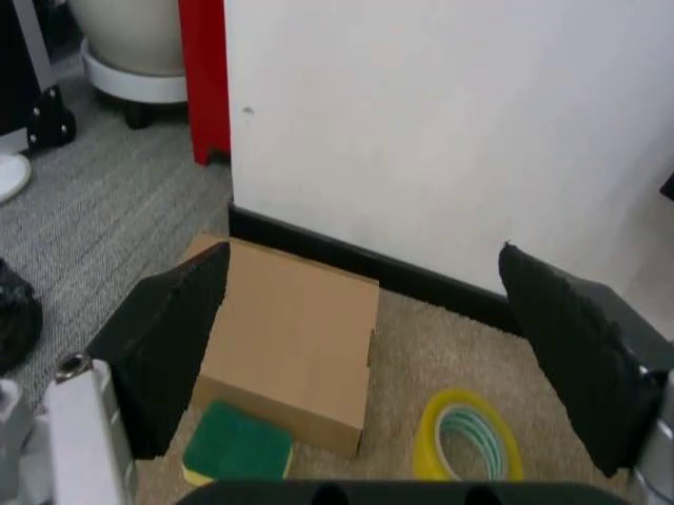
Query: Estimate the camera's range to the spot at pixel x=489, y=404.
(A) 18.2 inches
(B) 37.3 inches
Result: (A)
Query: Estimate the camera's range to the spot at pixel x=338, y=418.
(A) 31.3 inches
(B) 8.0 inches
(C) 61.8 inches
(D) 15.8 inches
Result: (D)
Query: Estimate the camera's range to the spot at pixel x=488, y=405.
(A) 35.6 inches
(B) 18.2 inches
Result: (B)
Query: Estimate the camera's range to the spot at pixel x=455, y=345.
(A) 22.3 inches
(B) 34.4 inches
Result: (A)
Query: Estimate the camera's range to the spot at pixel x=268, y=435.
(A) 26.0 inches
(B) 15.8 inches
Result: (B)
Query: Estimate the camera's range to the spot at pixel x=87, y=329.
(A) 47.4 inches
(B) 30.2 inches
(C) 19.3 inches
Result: (C)
